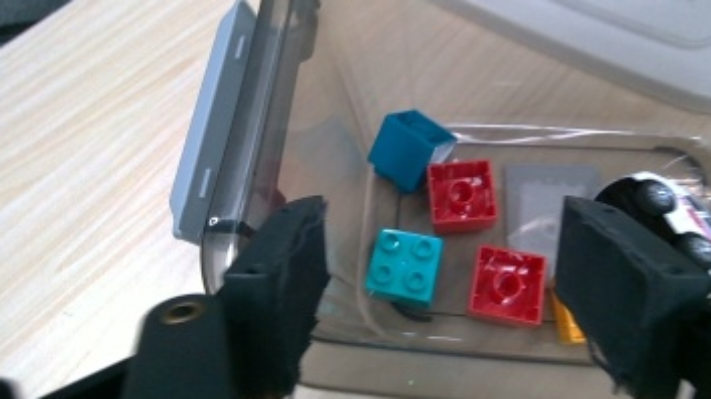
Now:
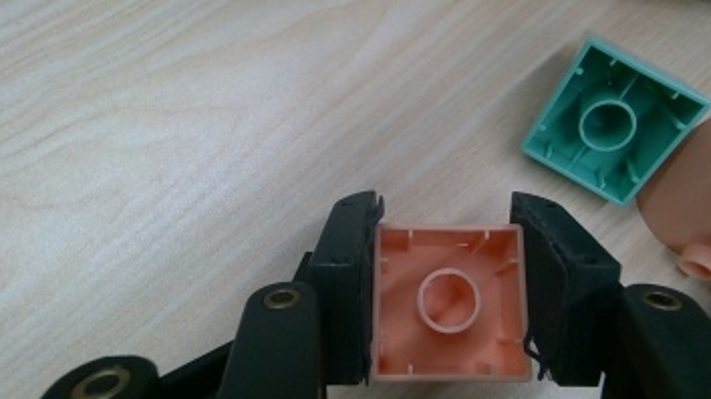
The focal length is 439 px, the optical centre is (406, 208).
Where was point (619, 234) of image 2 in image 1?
out of view
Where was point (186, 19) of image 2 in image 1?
out of view
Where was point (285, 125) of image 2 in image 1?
out of view
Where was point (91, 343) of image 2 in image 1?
out of view
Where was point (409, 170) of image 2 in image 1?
out of view
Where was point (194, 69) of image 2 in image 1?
out of view
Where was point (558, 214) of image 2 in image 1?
on the gripper
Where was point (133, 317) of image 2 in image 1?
out of view
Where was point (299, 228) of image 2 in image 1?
out of view
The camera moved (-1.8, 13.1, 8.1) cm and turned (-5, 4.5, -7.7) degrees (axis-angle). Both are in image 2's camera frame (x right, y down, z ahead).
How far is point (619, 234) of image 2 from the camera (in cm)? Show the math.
Match in image 1: out of view, so can't triangulate
Depth ≈ 12.1 cm
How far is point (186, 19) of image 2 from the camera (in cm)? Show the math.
Match in image 1: out of view, so can't triangulate
Depth ≈ 13.2 cm
